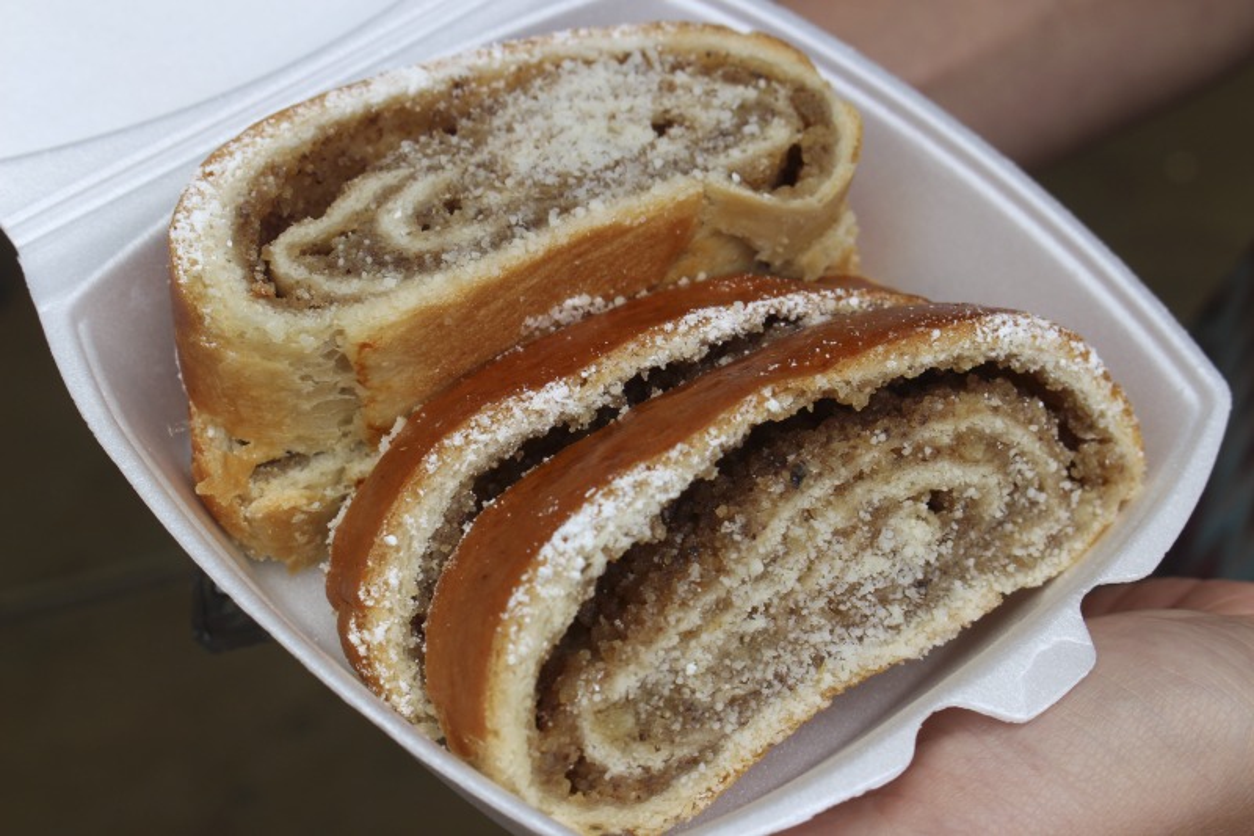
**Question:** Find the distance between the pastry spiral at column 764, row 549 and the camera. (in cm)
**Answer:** Approximately 26.3 cm.

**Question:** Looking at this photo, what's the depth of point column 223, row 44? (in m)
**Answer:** Approximately 0.321 m.

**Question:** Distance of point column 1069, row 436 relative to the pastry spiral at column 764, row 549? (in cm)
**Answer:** Approximately 5.8 cm.

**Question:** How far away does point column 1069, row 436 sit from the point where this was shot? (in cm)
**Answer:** Approximately 29.1 cm.

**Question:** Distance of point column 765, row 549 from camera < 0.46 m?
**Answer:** Yes.

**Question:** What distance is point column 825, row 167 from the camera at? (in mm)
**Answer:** Approximately 304 mm.

